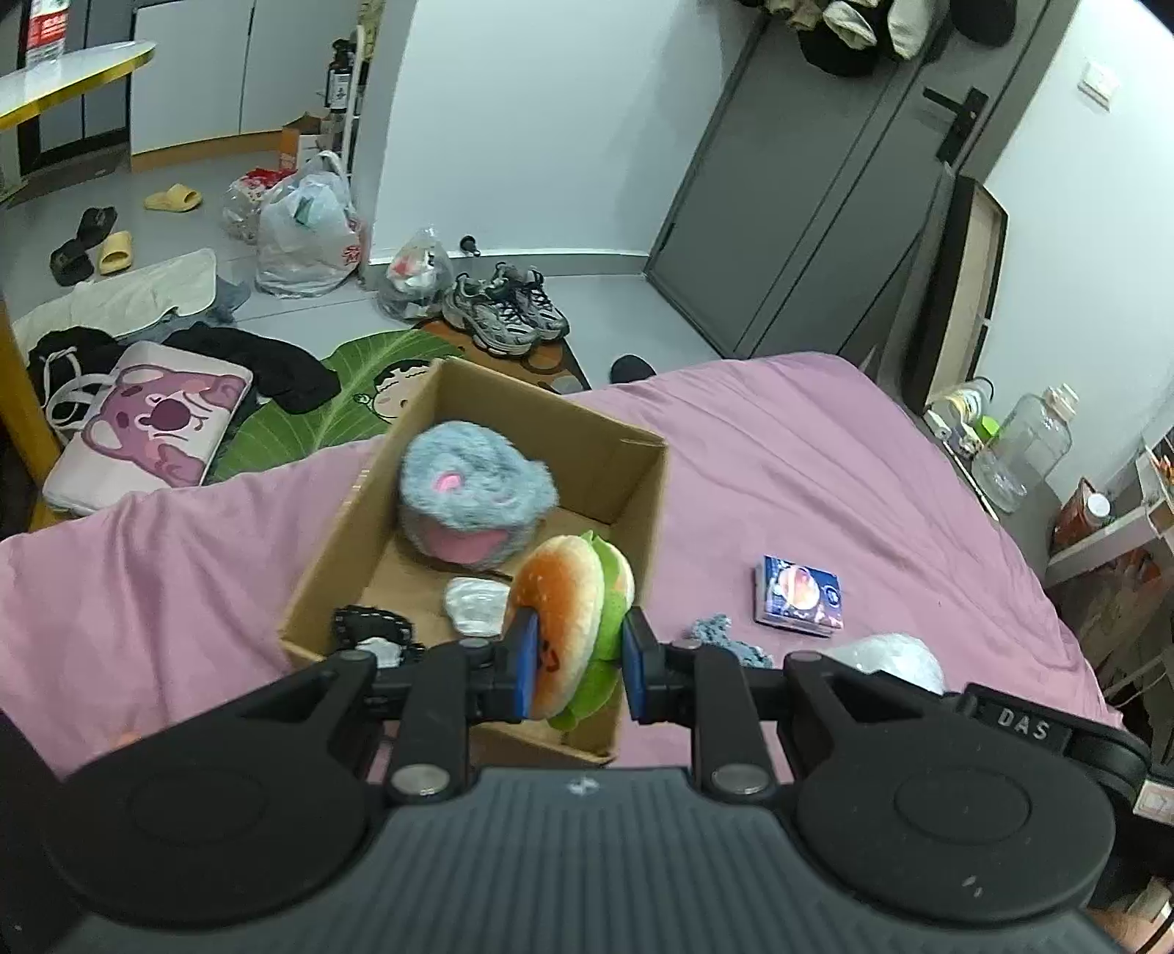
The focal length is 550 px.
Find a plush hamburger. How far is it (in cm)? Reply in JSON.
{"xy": [577, 581], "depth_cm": 13.3}
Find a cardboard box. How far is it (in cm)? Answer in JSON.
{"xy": [605, 465], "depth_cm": 34.5}
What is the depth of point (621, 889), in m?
0.043
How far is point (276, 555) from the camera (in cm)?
28.9
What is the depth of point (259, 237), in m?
0.983
